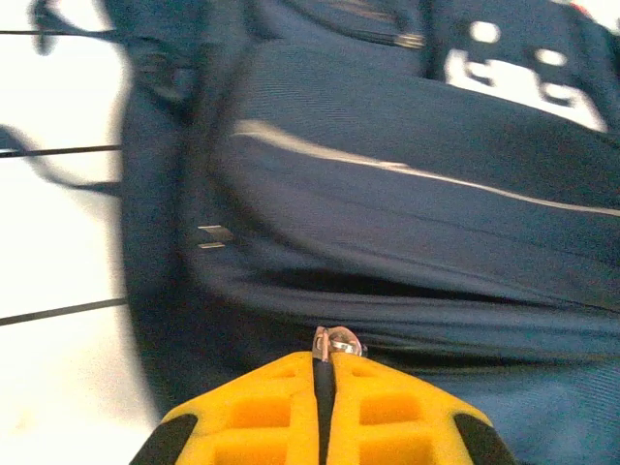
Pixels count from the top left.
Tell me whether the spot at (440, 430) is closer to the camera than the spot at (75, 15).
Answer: Yes.
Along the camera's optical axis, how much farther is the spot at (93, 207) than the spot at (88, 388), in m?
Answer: The range offset of the spot at (93, 207) beyond the spot at (88, 388) is 0.037m.
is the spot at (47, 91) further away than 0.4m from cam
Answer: No.
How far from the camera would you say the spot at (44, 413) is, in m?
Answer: Seen from the camera, the spot at (44, 413) lies at a depth of 0.178m.
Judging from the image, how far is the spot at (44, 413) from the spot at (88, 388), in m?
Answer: The Euclidean distance from the spot at (44, 413) to the spot at (88, 388) measures 0.020m.
